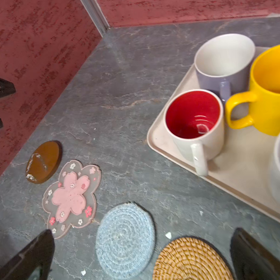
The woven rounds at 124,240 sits 231 mm from the gripper's fingertips.
